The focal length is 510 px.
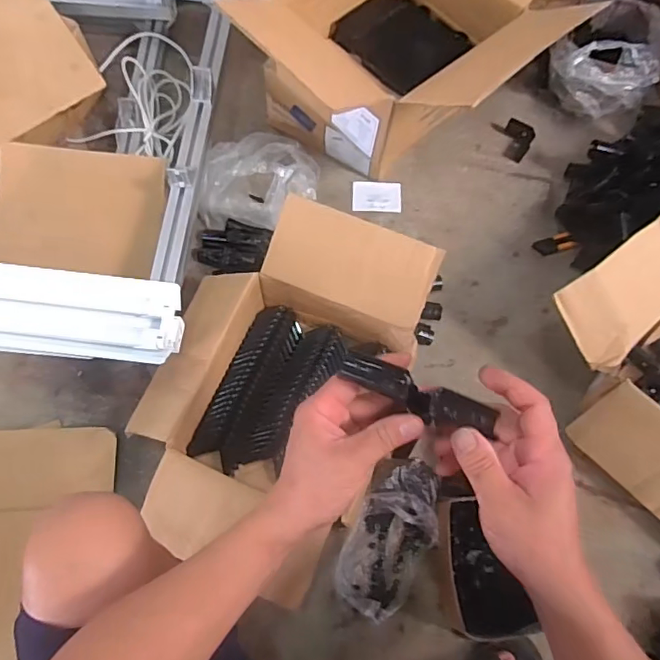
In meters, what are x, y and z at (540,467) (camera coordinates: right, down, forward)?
(0.150, 0.099, 0.362)

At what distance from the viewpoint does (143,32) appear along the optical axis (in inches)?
44.22

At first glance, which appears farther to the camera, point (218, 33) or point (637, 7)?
point (637, 7)

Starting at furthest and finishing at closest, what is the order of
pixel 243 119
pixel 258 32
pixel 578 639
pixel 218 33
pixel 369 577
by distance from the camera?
pixel 243 119
pixel 218 33
pixel 258 32
pixel 369 577
pixel 578 639

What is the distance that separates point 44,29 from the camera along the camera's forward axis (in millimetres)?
997

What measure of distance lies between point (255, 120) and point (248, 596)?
98.3 cm

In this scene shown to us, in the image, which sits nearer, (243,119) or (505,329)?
(505,329)

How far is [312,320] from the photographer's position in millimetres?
913

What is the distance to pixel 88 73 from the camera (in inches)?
39.03

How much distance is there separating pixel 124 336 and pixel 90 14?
80.4 centimetres

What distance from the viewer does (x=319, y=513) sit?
380mm

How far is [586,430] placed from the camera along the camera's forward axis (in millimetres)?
823

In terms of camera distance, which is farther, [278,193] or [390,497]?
[278,193]

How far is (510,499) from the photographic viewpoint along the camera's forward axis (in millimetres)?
355

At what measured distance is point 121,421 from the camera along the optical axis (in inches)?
34.19

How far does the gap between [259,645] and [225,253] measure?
26.39 inches

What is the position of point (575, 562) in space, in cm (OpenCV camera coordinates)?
(16.8, 16.0, 34.1)

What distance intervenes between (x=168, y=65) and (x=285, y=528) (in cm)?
111.8

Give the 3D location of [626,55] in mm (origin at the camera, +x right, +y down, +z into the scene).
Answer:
(564, -515, 1066)

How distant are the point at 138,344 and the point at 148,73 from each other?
666 millimetres

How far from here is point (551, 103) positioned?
1.174 meters

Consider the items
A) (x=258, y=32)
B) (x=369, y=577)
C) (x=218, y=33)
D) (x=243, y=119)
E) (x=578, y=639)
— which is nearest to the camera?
(x=578, y=639)

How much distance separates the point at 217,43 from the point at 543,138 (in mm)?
668
